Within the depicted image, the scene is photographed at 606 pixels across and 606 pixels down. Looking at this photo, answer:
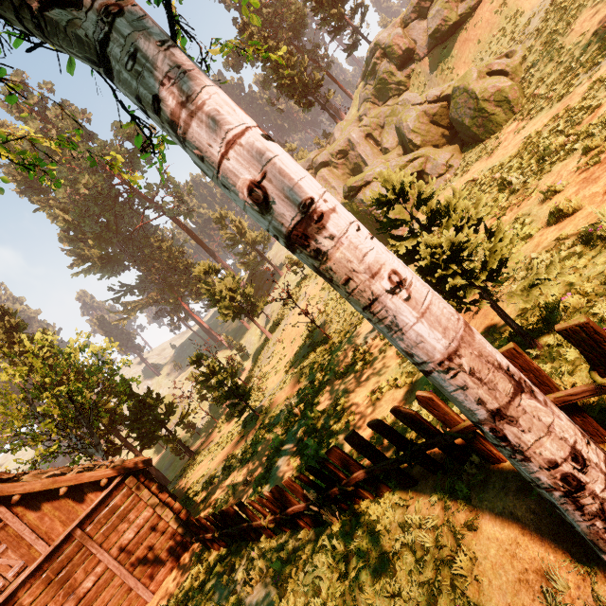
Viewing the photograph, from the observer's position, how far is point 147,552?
1082cm

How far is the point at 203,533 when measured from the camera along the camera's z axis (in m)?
9.34

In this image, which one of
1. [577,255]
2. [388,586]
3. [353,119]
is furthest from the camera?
[353,119]

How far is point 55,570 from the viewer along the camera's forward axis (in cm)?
967

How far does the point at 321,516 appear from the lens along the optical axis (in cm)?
630

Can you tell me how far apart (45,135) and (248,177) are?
73185 millimetres

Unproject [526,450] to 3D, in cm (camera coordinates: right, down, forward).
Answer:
(172, 113, 232)

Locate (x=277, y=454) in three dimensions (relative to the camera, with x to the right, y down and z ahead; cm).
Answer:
(-98, 587, 1178)

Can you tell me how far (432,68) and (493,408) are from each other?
105 feet

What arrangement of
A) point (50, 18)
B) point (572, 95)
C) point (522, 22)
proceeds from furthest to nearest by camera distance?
1. point (522, 22)
2. point (572, 95)
3. point (50, 18)

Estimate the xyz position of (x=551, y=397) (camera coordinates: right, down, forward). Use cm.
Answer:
(250, 95, 305)

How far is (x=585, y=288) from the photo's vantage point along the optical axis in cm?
480

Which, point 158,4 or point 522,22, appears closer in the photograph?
point 158,4

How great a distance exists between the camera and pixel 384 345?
11781 millimetres

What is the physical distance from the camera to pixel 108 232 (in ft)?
190

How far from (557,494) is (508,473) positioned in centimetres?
139

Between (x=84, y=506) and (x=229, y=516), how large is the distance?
6654 millimetres

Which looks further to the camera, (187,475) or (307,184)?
(187,475)

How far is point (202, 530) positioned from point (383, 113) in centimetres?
3326

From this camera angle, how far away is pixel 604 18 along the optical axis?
44.1 ft

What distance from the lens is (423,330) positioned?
221 cm

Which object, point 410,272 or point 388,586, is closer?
point 410,272

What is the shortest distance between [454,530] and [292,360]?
1960 centimetres
